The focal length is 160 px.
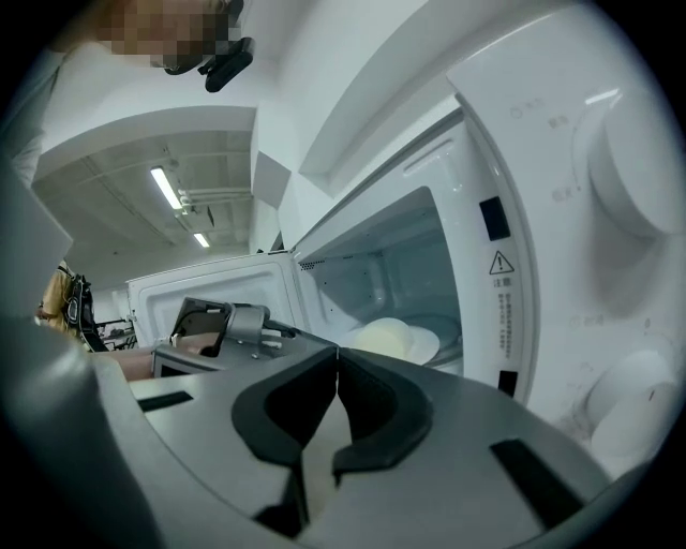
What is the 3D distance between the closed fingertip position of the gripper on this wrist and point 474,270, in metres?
0.104

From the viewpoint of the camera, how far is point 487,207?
0.223 ft

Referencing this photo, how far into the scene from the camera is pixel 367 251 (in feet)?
1.392

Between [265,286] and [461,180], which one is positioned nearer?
[461,180]

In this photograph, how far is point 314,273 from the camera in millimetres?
345

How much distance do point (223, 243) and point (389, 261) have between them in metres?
5.875

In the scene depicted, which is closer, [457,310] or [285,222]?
[457,310]

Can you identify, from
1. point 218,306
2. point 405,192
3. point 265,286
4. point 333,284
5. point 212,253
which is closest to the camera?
point 405,192

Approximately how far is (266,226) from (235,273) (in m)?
1.829

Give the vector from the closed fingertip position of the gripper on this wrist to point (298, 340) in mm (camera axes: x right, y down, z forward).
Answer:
(-38, 22, 54)

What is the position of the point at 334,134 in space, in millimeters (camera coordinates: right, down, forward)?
(-24, -537, 534)

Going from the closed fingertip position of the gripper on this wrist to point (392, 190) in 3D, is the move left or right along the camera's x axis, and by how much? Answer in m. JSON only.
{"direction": "right", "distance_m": 0.048}

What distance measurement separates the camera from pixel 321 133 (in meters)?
0.515

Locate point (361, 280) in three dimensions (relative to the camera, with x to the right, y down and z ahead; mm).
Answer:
(56, 29, 435)

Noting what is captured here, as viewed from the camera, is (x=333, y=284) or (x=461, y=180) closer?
(x=461, y=180)

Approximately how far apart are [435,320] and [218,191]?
3.465 metres

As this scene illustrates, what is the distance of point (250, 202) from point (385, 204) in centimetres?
394.9

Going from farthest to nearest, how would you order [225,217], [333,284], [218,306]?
[225,217]
[333,284]
[218,306]

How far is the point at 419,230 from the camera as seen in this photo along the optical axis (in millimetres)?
314

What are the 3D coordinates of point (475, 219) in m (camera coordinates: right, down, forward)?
(0.077, -0.029, 0.075)

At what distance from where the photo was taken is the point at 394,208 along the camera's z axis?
0.128 meters

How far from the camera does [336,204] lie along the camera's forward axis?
177 mm

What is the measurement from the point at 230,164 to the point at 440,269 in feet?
10.767

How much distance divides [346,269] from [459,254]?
32.4 cm

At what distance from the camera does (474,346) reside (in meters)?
0.084

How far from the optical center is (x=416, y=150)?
93mm

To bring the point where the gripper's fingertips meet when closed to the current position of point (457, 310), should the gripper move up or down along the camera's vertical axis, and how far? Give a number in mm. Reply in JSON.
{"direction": "down", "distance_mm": 39}
